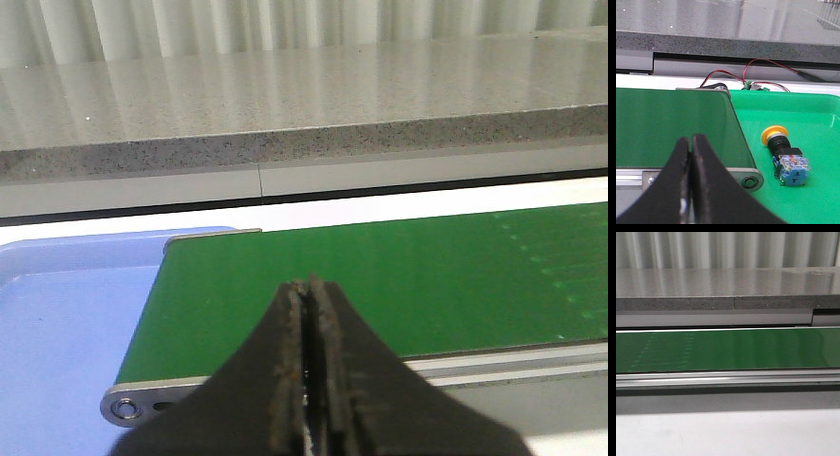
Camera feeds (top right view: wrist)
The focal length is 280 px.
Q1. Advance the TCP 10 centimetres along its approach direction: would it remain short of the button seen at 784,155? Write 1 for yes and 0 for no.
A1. 1

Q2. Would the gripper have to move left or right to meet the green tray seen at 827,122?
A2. right

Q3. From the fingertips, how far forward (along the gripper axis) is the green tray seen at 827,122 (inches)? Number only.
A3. 12.4

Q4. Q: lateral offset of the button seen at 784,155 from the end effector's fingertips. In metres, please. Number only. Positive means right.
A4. 0.112

